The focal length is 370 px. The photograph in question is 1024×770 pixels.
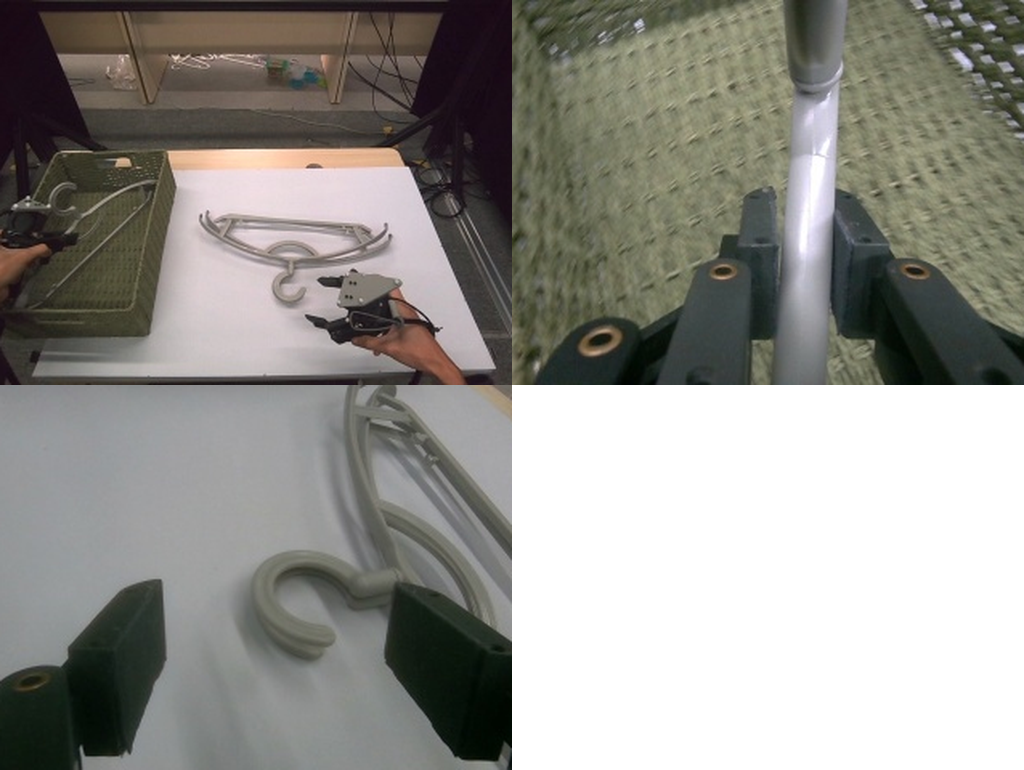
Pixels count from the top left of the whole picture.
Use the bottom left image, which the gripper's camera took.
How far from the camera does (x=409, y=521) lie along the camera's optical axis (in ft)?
0.796

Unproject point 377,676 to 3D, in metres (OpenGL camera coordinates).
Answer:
(0.062, -0.052, -0.193)

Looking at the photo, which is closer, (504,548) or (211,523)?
(211,523)

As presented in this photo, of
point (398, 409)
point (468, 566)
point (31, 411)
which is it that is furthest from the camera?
point (398, 409)

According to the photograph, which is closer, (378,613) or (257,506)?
(378,613)

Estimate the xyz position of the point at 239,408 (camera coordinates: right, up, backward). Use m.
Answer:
(-0.014, 0.141, -0.308)

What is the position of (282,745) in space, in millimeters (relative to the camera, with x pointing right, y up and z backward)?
(12, -74, -164)

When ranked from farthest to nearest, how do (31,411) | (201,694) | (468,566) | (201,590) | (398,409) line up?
(398,409)
(31,411)
(468,566)
(201,590)
(201,694)

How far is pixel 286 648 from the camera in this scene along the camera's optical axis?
7.40 inches

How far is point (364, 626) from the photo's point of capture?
0.210 m

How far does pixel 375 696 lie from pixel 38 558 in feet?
0.615

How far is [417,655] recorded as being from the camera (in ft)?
0.296

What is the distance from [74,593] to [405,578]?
17.5 cm

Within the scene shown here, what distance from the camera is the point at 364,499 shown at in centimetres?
25.1

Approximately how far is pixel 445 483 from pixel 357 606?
166 mm

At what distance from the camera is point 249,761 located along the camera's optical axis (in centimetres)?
15.7

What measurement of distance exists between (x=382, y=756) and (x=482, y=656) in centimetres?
12.0

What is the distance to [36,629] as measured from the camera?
0.169 m

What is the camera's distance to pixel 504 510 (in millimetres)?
304

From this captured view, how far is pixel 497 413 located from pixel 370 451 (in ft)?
0.675

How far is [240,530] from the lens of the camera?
231 mm

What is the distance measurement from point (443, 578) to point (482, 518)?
0.243ft

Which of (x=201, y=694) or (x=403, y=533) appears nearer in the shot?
(x=201, y=694)
